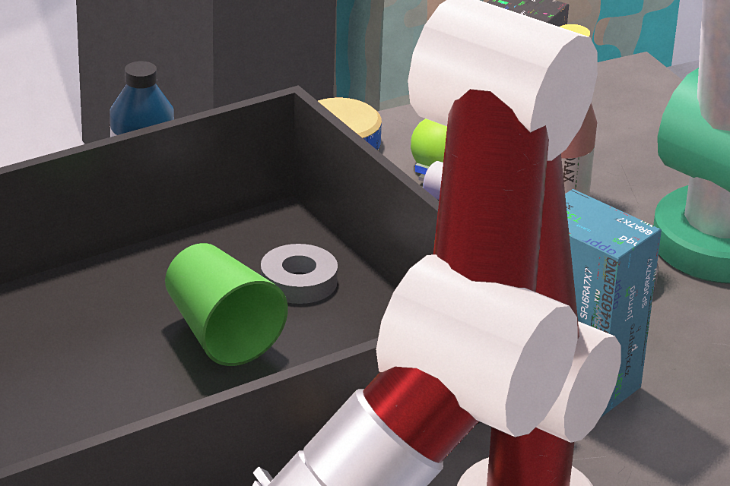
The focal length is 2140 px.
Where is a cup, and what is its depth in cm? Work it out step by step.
Position in the image: (236, 315)
Endpoints: (166, 271), (274, 342)
Size in the image = sqrt((274 - 166)**2 + (342 - 271)**2) = 129 px
Real size ~ 11.5 cm
Distance = focal length * real size / size in the image = 2140 * 11.5 / 129 = 190.8 cm
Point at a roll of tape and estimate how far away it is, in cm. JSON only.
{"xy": [301, 262], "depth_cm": 200.2}
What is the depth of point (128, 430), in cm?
161.3
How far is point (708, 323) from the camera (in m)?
1.966
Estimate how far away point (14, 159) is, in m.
3.614
